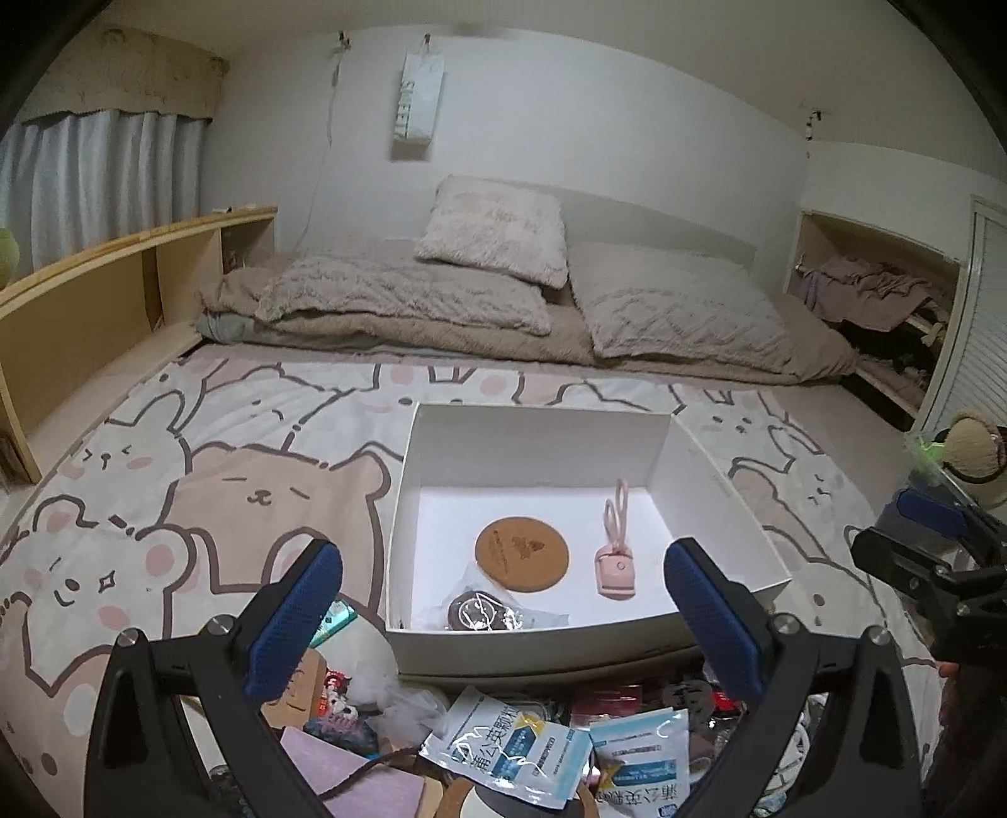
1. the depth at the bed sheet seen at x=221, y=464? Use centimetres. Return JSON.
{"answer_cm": 42.6}
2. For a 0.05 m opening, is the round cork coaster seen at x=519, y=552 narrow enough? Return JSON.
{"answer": false}
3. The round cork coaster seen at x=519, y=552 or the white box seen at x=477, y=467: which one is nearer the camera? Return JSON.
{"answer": "round cork coaster"}
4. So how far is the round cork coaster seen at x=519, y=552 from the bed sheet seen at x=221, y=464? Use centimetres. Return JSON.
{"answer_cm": 40.7}
